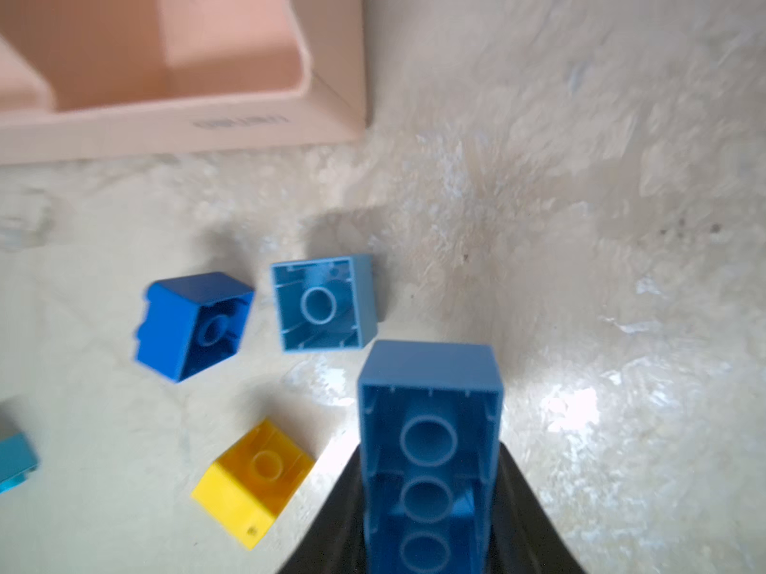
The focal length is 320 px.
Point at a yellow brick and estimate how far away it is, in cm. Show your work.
Pixel: (253, 477)
Opposite edges: (222, 453), (285, 507)
Apparent span = sqrt((285 - 222)^2 + (507 - 453)^2) = 83 px
Physical span: about 3.1 cm
Distance = focal length * physical span / apparent span = 320 * 3.1 / 83 = 12.0 cm
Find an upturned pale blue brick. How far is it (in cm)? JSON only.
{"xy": [323, 303], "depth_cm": 12.3}
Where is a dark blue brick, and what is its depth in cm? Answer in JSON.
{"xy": [193, 323], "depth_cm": 11.8}
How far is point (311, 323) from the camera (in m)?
0.129
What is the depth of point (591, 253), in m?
0.124
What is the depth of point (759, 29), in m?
0.107
